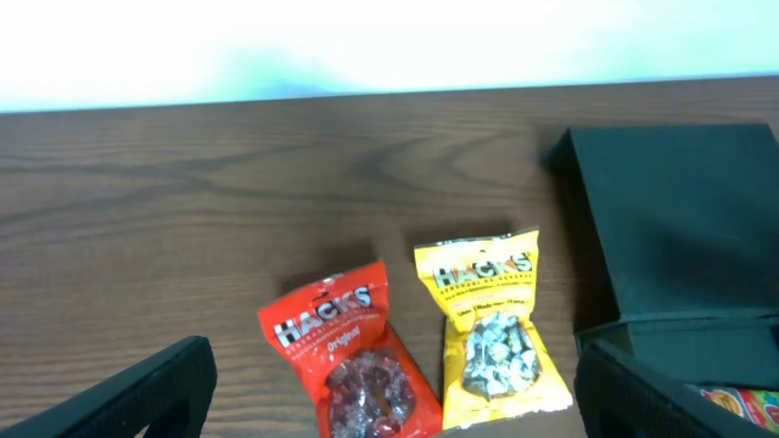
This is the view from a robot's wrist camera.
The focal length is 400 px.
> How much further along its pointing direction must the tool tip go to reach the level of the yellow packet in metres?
~0.169 meters
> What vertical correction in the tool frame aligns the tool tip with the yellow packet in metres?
0.201 meters down
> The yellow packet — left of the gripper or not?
No
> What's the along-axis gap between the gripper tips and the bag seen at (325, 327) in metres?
~0.181 meters
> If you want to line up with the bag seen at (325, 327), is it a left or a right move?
Left
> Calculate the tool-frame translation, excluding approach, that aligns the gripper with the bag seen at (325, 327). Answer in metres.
0.054 meters left; 0.150 meters down
